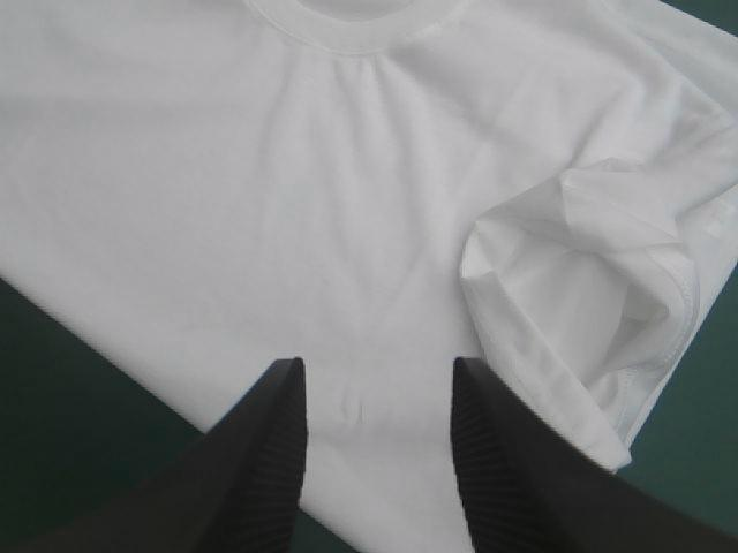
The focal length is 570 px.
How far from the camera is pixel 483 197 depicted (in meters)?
0.313

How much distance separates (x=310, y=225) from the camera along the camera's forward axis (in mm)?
319

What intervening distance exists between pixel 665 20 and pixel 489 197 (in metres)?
0.141

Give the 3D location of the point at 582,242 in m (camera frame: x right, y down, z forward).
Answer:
(0.114, -0.004, 0.304)

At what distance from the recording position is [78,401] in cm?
30.6

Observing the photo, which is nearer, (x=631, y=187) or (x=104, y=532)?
(x=104, y=532)

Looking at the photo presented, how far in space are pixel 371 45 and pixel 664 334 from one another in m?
0.227

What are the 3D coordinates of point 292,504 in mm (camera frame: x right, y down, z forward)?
(-14, 47, 107)

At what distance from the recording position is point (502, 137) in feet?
1.050

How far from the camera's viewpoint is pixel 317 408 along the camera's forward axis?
11.51 inches

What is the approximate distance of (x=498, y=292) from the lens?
300 millimetres

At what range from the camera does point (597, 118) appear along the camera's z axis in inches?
12.61

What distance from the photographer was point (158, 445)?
0.298 metres

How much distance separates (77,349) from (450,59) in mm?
265

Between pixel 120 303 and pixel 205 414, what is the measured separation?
0.078 metres

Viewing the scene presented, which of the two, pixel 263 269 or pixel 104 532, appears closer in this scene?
pixel 104 532

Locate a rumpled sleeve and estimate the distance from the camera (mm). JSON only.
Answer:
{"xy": [587, 265], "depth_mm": 301}
